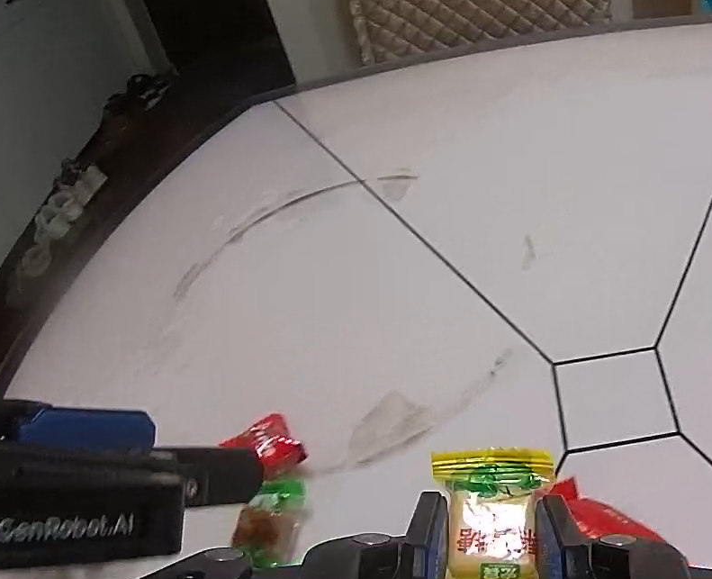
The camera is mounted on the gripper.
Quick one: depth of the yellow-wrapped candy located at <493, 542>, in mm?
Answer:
133mm
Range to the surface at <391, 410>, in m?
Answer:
0.287m
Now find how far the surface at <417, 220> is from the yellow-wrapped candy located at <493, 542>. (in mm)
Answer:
264mm
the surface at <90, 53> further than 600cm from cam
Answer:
No
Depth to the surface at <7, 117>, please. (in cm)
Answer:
215.6cm
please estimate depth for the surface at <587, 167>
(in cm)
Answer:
37.1cm
